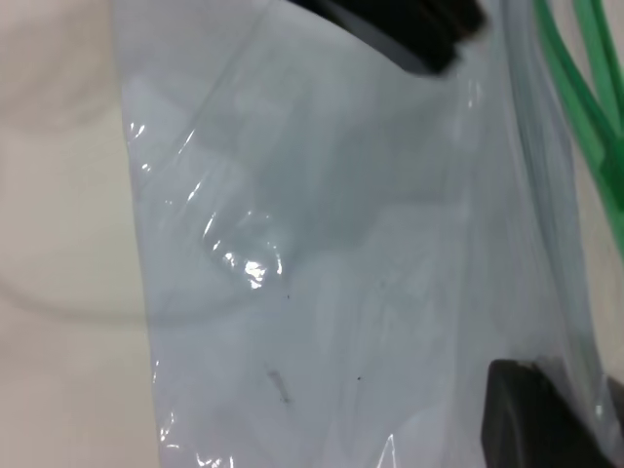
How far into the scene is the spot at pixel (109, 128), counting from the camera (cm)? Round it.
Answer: About 30 cm from the camera.
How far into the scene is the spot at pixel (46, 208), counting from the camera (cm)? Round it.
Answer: Its depth is about 30 cm.
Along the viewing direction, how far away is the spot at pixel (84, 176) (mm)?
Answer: Maybe 294 mm.
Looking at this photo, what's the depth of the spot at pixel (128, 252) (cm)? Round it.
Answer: Around 28 cm.
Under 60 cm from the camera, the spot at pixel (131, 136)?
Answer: Yes
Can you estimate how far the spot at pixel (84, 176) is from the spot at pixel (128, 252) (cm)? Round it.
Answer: It's about 5 cm.
